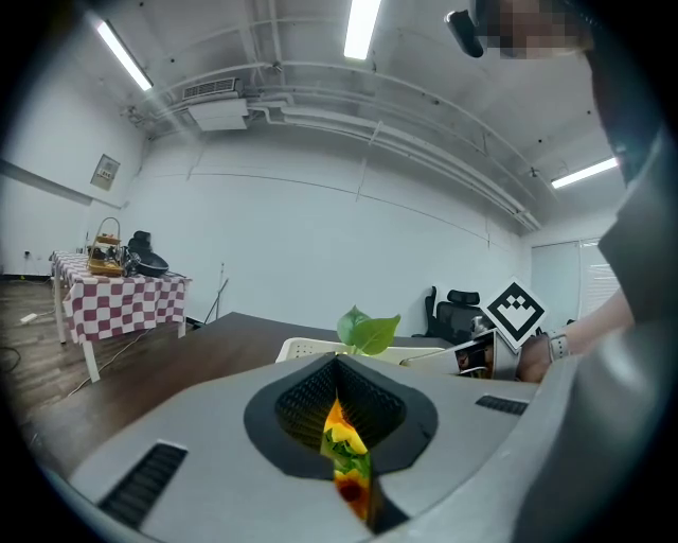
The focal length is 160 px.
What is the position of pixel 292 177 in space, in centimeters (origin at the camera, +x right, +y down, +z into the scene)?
(-58.0, -120.4, 183.7)

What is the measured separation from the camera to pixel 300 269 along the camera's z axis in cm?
181.4

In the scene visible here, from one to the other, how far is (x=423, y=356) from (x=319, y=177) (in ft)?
7.13

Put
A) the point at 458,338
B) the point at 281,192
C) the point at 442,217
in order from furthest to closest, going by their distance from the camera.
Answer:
the point at 442,217
the point at 281,192
the point at 458,338

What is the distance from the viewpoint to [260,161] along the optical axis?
5.889 feet

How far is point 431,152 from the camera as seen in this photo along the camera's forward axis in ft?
4.96

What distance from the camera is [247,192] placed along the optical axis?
5.801 feet

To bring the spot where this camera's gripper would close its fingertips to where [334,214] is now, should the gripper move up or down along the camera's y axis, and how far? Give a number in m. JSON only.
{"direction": "up", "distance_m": 0.744}

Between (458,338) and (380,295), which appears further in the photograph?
(380,295)

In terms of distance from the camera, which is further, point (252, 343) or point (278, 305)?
point (278, 305)

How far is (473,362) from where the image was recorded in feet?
0.46

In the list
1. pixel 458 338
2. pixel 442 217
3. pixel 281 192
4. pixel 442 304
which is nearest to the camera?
pixel 458 338

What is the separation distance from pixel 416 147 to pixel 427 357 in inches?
90.30

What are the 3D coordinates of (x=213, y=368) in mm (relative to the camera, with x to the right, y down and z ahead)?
(-287, 223, 279)

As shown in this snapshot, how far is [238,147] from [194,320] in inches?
98.04

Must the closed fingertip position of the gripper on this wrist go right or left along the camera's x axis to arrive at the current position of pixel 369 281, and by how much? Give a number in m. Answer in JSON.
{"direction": "right", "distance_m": 0.362}

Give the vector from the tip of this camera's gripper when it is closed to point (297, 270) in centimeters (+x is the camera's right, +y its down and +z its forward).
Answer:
(-48.2, -6.2, 170.0)

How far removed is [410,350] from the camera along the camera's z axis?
0.30 m

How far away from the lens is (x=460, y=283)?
201.4 centimetres

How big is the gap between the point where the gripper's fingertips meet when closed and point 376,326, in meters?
0.09

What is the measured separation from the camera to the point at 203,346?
1.132 feet

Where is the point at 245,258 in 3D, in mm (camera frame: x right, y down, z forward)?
(-1106, -160, 1746)

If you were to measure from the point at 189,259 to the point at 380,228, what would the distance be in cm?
253.3

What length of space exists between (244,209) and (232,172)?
0.64 metres

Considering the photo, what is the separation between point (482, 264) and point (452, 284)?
0.77 meters

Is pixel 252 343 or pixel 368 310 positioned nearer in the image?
pixel 252 343

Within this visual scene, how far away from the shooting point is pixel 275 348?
18.43 inches
